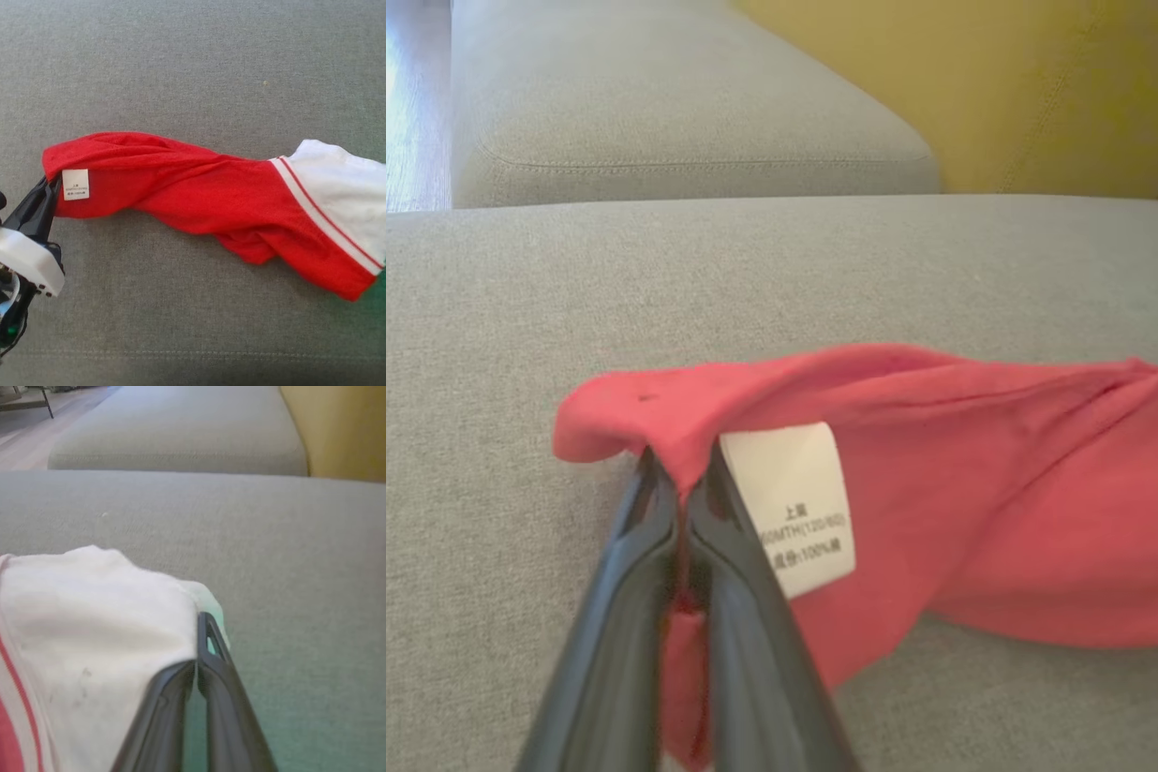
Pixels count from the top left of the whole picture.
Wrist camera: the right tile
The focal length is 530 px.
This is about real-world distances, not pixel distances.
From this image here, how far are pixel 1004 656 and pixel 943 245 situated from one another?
0.270 m

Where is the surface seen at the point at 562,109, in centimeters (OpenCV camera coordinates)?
(-21.3, -28.4, 51.5)

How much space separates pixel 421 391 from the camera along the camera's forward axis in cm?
19.6

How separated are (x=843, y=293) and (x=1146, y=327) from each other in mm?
184

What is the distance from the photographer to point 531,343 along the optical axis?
228 mm

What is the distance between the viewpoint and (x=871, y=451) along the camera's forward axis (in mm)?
131

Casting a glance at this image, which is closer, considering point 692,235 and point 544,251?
point 544,251

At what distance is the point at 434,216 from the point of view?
12.16 inches

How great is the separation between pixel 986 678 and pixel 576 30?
2.883ft

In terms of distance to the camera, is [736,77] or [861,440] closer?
[861,440]

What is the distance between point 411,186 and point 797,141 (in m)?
0.939

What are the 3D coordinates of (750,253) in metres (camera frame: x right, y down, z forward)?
(-0.014, -0.081, 0.323)

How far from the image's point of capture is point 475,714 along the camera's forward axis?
126 mm

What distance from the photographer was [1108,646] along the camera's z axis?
0.567 ft

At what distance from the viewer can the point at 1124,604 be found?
0.554 feet

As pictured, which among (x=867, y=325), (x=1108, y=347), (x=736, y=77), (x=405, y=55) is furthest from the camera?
(x=405, y=55)

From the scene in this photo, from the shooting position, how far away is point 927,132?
2.466ft

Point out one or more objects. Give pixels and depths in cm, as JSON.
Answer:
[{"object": "yellow cushion", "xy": [1012, 85], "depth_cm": 64.9}]
